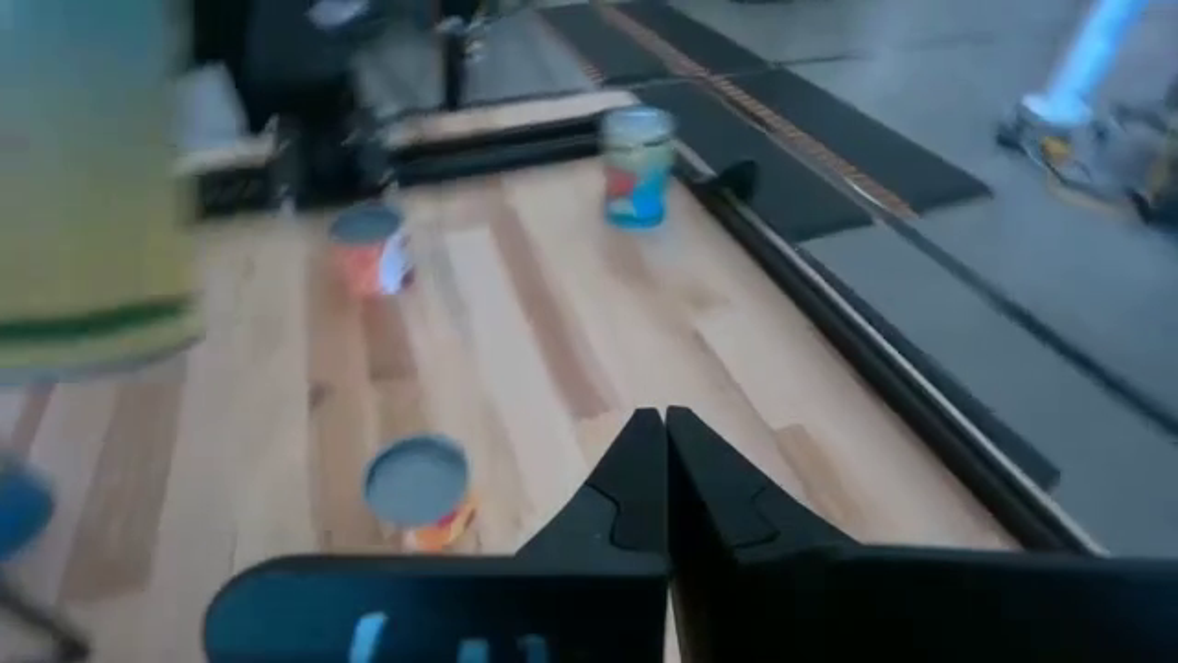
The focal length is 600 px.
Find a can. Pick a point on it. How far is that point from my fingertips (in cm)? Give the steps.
Where the fingertips would meet: at (653, 438), depth: about 10.9 cm
Can: at (639, 126), depth: about 56.4 cm
Ahead = object depth - fingertip depth = 56.4 - 10.9 = 45.5 cm
Right of the fingertips: about 3.1 cm
Down from the fingertips: about -21.7 cm
Straight-line distance = sqrt(ahead^2 + right^2 + down^2) = sqrt(45.5^2 + 3.1^2 + (-21.7)^2) = 50.5 cm
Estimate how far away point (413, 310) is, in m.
0.515
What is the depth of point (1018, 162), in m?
2.661
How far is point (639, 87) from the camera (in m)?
3.257
